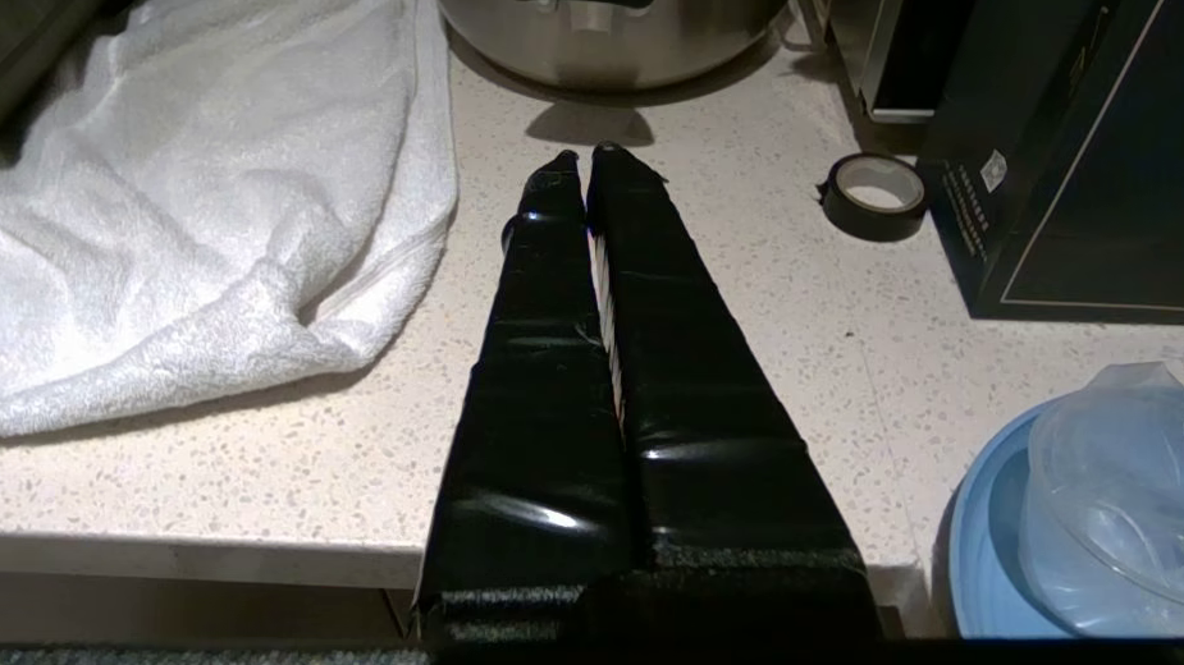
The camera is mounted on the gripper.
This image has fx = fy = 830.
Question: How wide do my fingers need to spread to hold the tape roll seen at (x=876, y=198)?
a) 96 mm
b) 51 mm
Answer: b) 51 mm

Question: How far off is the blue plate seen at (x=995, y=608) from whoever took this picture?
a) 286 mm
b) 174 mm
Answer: a) 286 mm

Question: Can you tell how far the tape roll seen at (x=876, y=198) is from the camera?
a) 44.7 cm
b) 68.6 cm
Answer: a) 44.7 cm

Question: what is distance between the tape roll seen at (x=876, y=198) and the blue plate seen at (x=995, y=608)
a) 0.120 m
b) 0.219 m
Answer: b) 0.219 m

